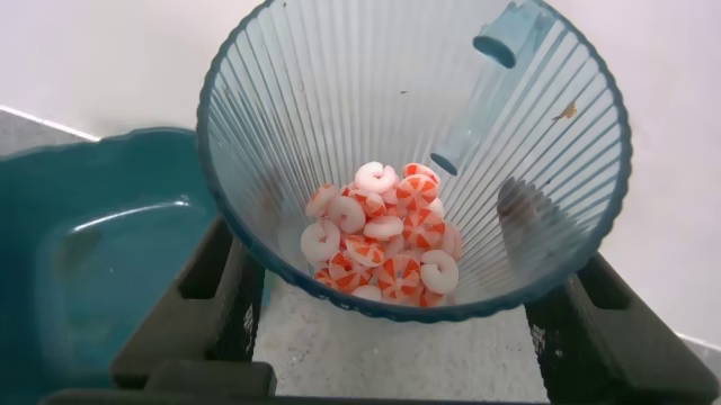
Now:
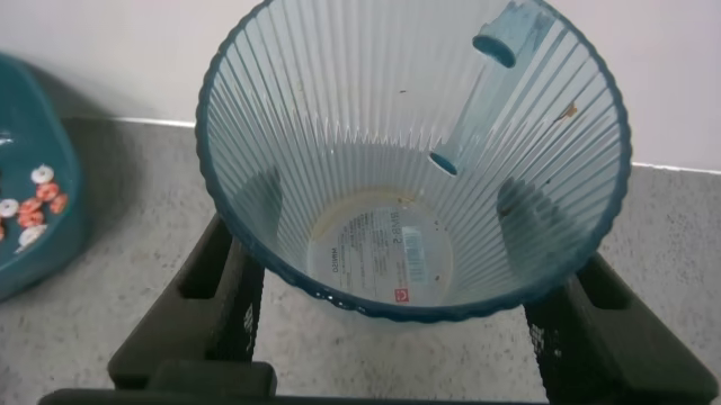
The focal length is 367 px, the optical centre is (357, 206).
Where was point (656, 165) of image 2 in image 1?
out of view
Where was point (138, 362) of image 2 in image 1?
on the gripper
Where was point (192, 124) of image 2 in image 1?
hidden
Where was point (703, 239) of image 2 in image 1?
out of view
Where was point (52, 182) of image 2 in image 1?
hidden
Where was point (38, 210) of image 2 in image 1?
hidden
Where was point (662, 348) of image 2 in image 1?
on the gripper
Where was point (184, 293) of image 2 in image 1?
on the gripper
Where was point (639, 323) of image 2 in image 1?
on the gripper
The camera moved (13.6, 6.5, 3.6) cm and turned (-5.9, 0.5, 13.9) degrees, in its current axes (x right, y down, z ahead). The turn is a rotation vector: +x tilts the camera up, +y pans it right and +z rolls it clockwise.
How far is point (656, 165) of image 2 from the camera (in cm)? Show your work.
Match in image 1: out of view, so can't triangulate
Depth by eye ≈ 43.0 cm
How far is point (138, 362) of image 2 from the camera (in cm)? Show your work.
Match in image 1: it moves with the camera, so can't triangulate
Depth by eye ≈ 6.4 cm
